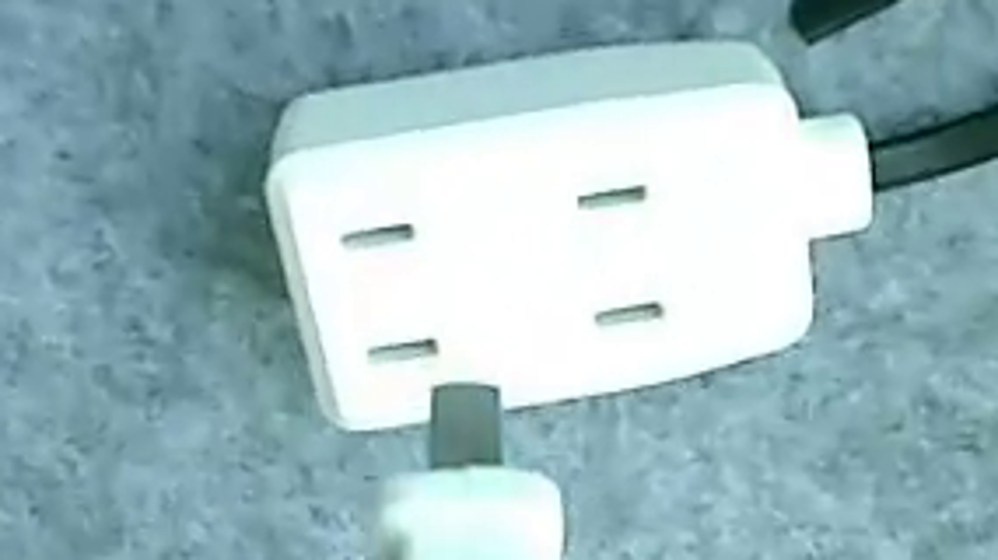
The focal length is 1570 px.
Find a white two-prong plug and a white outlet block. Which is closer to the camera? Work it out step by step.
White two-prong plug: pixel (467, 551), depth ≈ 12.6 cm
White outlet block: pixel (541, 232), depth ≈ 14.7 cm
Comparison: 12.6 < 14.7
Closer to the camera: white two-prong plug
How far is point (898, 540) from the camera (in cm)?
18.7
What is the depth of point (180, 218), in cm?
17.1
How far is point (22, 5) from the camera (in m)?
0.16
